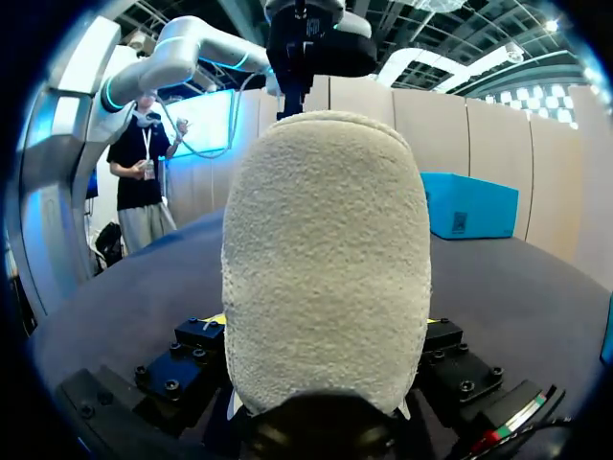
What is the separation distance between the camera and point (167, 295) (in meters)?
0.170

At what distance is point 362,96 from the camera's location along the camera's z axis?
4.840 ft

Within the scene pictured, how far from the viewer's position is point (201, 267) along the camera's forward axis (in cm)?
24.2

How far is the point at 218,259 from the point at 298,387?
0.273m

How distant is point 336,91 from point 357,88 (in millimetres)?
224

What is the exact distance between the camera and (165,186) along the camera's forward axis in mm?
1734

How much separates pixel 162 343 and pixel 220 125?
82.58 inches

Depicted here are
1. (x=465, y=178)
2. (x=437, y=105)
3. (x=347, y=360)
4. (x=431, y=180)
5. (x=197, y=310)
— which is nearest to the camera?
(x=347, y=360)

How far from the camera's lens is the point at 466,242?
35.0 centimetres

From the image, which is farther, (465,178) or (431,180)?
(431,180)

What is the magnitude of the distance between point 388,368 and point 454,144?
2.164 metres

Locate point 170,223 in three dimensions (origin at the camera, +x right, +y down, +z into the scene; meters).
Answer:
(-1.009, -0.082, 1.083)

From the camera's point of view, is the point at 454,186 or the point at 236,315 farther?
the point at 454,186

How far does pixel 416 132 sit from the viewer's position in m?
1.619

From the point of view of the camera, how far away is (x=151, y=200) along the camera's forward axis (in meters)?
0.924

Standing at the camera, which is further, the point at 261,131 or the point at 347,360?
the point at 261,131

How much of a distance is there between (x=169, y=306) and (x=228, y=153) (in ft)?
6.531

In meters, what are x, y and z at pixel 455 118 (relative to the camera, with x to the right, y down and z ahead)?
(1.343, -1.166, 1.412)

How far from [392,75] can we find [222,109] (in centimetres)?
376.2

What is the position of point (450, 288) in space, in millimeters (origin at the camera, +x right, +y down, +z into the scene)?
(154, 62, 196)

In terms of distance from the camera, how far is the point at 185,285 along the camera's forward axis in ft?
0.639

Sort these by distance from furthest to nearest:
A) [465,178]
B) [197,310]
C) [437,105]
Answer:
[437,105] → [465,178] → [197,310]

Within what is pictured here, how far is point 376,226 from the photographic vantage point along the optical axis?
0.175 feet
